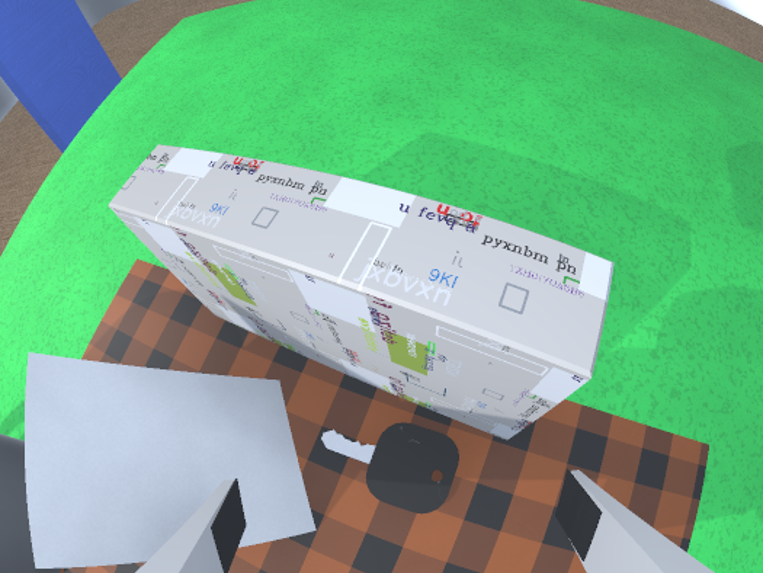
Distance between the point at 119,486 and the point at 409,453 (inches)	3.5
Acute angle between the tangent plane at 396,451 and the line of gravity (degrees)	90
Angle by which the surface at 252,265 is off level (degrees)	90
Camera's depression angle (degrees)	60
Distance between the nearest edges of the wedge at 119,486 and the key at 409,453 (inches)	0.4
